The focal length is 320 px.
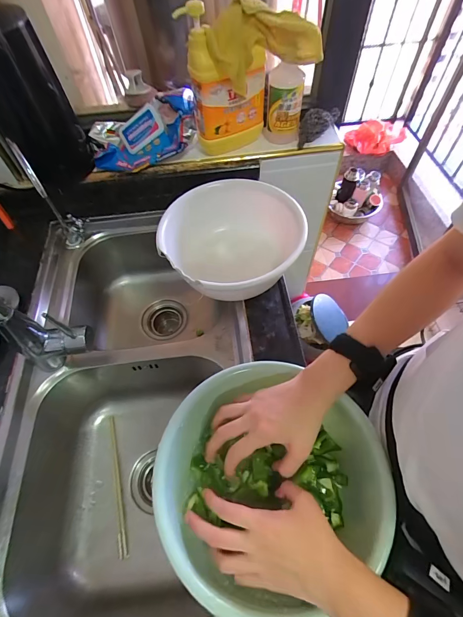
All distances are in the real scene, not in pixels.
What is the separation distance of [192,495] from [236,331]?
0.257m

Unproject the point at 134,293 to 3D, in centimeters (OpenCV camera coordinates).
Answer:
(-24.8, -4.0, 80.8)

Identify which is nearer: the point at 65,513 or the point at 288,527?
the point at 288,527

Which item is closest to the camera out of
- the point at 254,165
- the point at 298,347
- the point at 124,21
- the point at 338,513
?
the point at 338,513

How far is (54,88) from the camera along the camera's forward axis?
1.985 feet

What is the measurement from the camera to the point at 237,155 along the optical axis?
0.717 meters

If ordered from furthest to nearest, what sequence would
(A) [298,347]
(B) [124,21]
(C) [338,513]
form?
(B) [124,21] → (A) [298,347] → (C) [338,513]

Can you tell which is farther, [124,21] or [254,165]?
[124,21]

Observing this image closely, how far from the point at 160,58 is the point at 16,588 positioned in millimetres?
1229

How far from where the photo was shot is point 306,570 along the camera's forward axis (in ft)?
0.927

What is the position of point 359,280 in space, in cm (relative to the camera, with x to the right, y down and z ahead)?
(66.0, -14.3, 163.9)

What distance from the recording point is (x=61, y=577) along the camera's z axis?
0.476m

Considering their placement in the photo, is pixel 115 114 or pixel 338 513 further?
pixel 115 114

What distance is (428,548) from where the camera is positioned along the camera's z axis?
0.292m

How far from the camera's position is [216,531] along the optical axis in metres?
0.318

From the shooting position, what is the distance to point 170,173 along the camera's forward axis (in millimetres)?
711

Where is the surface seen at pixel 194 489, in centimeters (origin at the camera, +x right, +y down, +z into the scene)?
(-4.5, 22.3, 39.1)

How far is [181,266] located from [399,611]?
476 millimetres

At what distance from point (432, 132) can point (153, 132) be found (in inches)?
72.30

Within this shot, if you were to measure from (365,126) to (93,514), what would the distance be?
2.526 m

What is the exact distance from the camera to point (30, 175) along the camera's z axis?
0.469m

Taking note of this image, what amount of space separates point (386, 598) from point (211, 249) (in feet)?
1.776

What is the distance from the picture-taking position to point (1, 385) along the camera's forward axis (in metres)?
0.508
